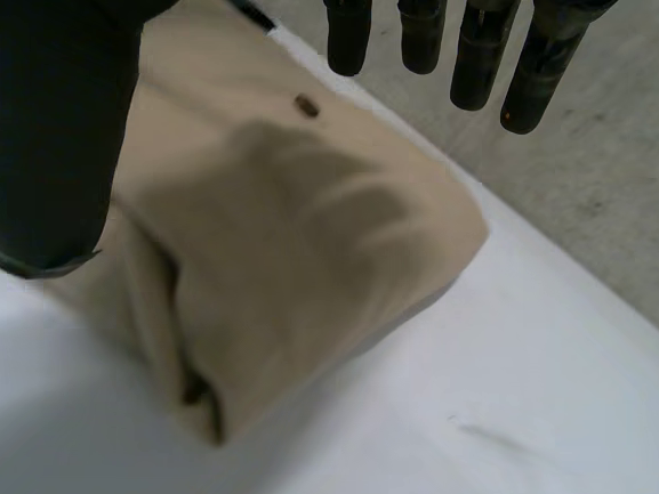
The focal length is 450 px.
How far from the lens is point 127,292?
15.9 centimetres

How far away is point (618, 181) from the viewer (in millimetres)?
592

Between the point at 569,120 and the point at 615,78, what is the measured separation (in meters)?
0.07

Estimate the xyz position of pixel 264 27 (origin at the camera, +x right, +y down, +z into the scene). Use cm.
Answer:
(-8.4, -28.4, 57.3)

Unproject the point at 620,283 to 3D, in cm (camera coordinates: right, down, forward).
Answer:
(39.9, 5.0, 61.2)

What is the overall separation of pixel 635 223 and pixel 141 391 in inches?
25.68

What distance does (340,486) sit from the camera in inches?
5.92

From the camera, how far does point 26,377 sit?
0.407 feet

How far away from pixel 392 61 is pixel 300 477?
70.5cm

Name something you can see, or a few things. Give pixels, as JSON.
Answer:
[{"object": "shorts", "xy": [302, 226]}]

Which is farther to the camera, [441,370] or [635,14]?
[635,14]

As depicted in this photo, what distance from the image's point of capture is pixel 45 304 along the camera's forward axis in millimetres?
144

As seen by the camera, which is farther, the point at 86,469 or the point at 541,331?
the point at 541,331

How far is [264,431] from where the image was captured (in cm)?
15.1

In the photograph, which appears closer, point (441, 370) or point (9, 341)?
point (9, 341)

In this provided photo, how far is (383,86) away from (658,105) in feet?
1.27

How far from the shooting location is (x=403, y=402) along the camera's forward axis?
19.9 centimetres

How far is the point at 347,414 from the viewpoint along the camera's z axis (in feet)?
0.58
